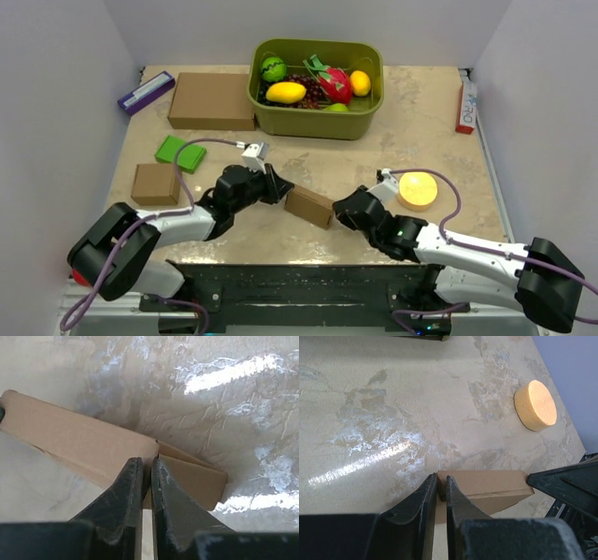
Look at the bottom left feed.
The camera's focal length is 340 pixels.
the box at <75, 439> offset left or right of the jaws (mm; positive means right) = -37
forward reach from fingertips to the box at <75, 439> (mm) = 24
